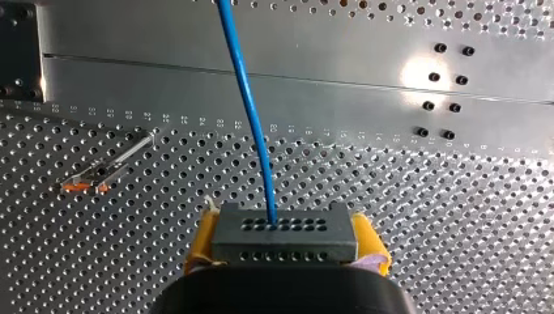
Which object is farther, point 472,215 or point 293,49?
point 472,215

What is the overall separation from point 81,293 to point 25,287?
0.07 meters

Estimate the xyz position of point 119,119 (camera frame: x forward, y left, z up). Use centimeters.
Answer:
(43.6, 17.6, 5.3)

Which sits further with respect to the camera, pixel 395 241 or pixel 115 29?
pixel 395 241

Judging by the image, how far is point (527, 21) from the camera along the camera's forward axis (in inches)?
16.09

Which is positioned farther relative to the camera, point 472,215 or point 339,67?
point 472,215

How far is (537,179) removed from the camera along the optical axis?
0.46 metres

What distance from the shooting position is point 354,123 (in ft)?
1.44

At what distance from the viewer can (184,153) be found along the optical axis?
1.472 feet

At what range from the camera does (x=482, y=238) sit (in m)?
0.48

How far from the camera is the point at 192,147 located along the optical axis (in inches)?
17.59

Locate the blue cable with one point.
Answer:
[251, 111]

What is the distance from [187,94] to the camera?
0.43 meters

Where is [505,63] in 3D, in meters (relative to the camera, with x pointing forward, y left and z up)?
(0.422, -0.242, 0.111)

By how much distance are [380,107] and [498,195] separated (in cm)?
18.1

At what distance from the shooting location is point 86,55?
416 millimetres

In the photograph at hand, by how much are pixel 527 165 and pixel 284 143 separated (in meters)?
0.28

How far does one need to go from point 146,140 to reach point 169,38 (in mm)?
110
